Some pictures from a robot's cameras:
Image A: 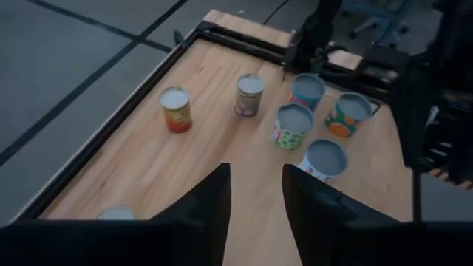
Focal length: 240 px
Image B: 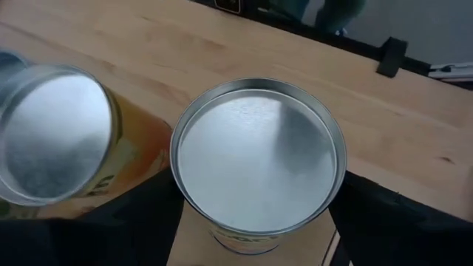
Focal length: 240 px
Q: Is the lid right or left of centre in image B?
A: left
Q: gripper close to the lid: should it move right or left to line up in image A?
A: right
